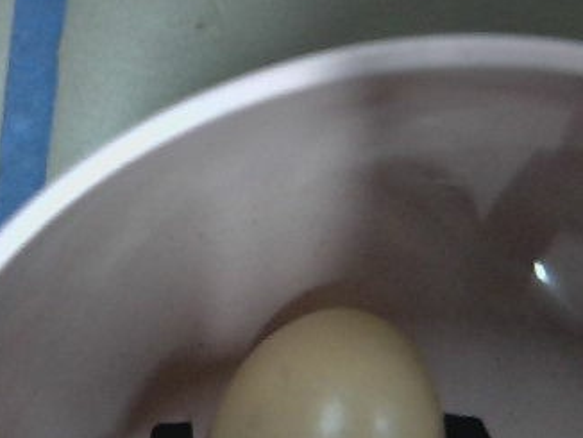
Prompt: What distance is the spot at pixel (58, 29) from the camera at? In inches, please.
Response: 6.2

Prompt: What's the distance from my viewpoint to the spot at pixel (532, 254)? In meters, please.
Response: 0.158

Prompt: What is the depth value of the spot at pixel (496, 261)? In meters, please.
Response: 0.161

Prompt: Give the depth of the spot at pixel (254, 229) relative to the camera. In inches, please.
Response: 6.2

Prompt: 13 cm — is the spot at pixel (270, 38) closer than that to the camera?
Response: no

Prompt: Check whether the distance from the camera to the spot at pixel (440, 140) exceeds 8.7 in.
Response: no

